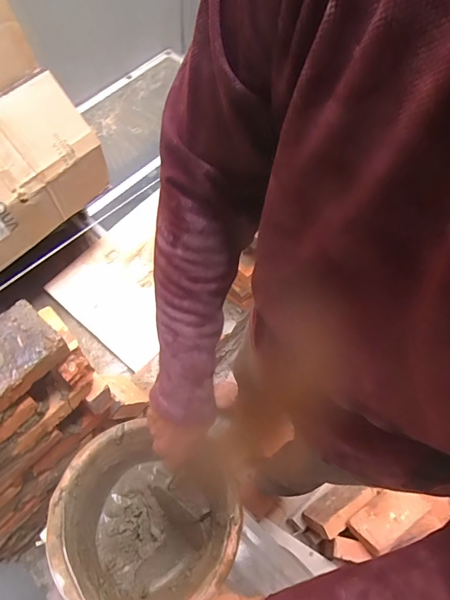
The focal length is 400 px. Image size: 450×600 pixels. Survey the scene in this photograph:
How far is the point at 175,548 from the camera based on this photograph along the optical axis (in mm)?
596

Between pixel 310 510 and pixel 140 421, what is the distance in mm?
718

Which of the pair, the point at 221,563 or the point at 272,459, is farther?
the point at 272,459

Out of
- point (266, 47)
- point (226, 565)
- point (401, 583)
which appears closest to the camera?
point (266, 47)

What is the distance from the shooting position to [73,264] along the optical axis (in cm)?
134.2

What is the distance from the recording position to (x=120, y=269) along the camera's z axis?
134.5cm

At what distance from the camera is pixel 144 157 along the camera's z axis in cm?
165.9

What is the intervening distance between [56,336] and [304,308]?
0.386 meters

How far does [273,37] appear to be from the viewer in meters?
0.225

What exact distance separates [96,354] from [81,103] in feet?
3.735

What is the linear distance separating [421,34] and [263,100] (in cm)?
10.4

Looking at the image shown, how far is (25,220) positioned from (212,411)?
786mm

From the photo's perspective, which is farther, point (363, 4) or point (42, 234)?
point (42, 234)

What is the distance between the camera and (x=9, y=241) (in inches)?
38.76

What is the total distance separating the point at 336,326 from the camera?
0.920 ft

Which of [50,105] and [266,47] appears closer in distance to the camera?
[266,47]

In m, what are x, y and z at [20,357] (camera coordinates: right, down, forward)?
(-0.281, 0.079, 0.527)

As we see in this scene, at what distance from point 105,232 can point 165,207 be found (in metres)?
1.141

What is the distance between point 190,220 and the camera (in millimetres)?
341

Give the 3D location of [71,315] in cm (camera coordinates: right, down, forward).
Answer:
(-48.9, 5.0, 124.1)

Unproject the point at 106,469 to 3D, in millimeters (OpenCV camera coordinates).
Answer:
(-178, 254, 578)

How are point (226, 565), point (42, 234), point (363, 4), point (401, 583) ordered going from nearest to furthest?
point (363, 4) < point (401, 583) < point (226, 565) < point (42, 234)

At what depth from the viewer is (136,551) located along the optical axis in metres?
0.596
